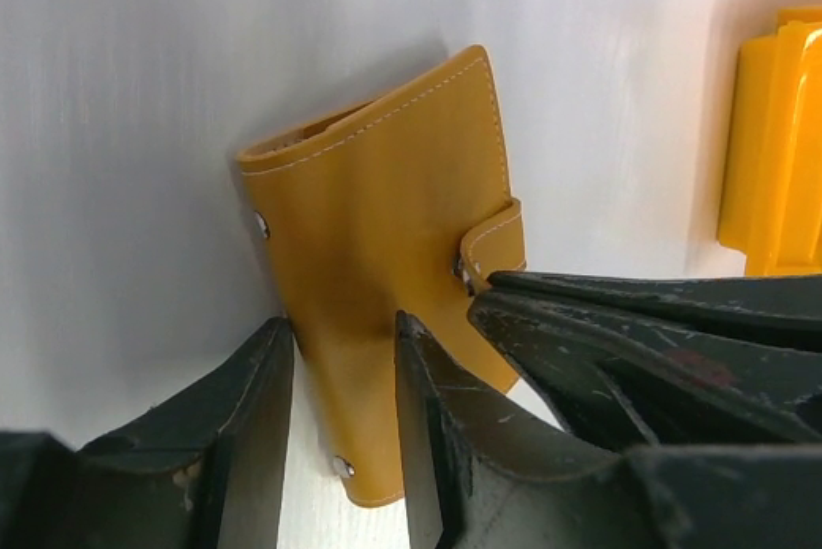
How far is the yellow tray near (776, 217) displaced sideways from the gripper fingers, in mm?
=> For the fingers to line up with the yellow tray near (776, 217), the hand should shift 194 mm to the right.
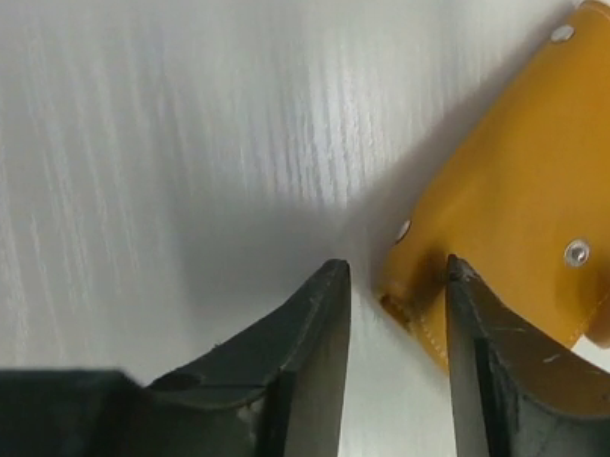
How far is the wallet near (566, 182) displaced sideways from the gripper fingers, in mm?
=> For the fingers to line up with the wallet near (566, 182), the hand should shift 48 mm to the right.
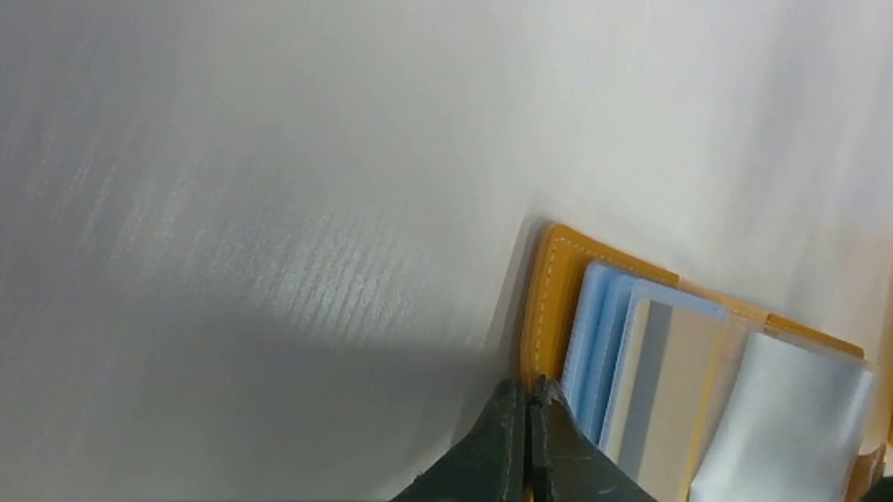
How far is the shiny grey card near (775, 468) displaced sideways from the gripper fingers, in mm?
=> For the fingers to line up with the shiny grey card near (775, 468), the hand should shift 92 mm to the right.
